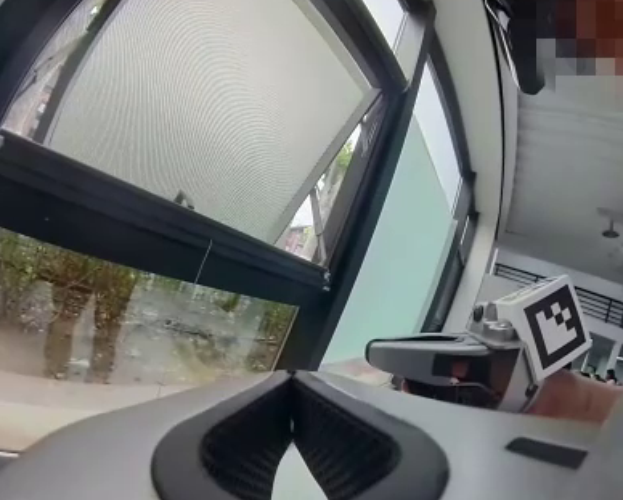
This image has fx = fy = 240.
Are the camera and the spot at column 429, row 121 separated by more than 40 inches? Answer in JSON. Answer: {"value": true}
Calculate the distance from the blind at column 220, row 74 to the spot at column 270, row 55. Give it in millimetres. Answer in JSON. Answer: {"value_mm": 164}
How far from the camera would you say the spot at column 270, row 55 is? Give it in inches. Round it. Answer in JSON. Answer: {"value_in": 23}
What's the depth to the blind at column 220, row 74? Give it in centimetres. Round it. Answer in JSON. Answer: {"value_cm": 55}
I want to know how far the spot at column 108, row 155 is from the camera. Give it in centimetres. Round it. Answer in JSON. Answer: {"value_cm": 48}
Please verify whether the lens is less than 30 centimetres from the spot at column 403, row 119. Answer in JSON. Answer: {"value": false}
